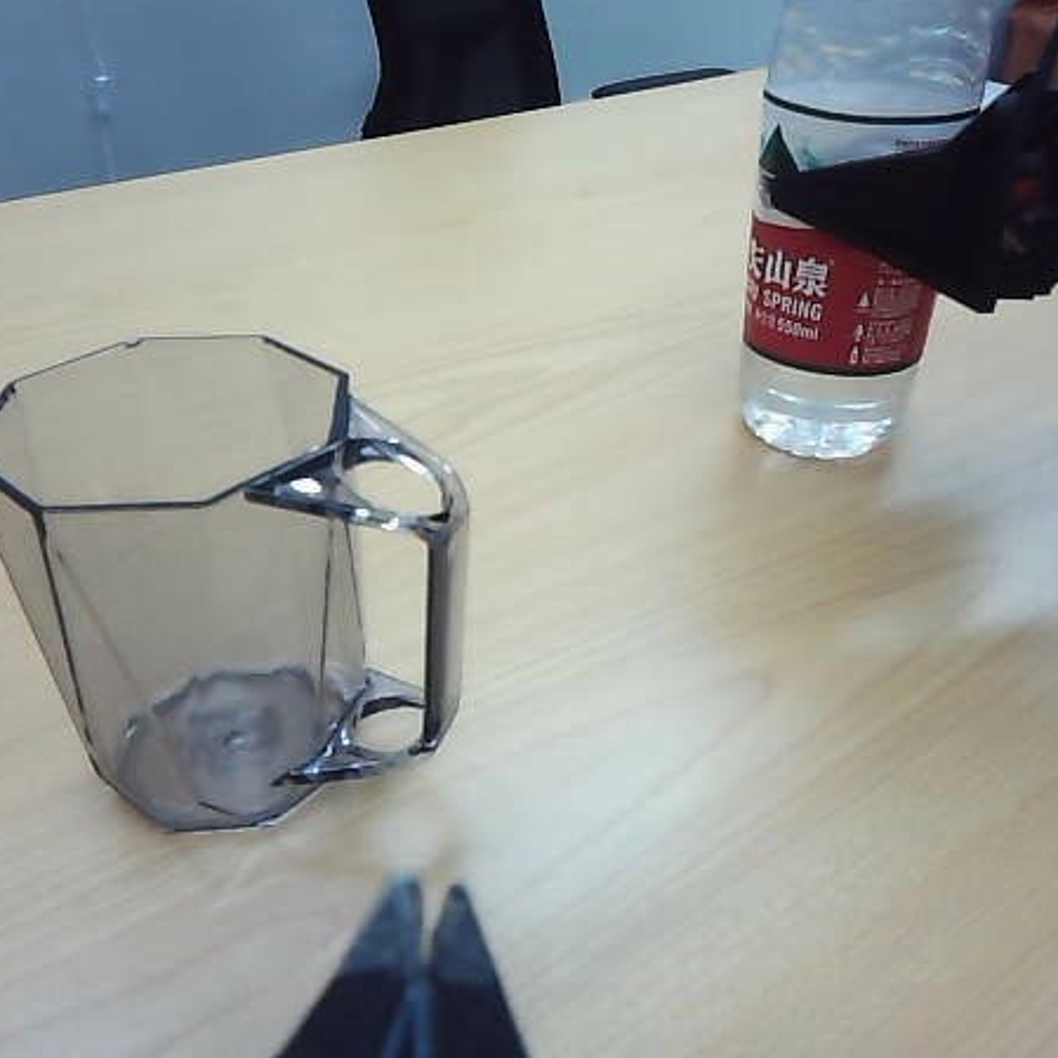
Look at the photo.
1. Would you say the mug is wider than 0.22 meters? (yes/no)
No.
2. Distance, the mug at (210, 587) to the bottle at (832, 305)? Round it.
0.24 meters.
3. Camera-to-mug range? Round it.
0.22 meters.
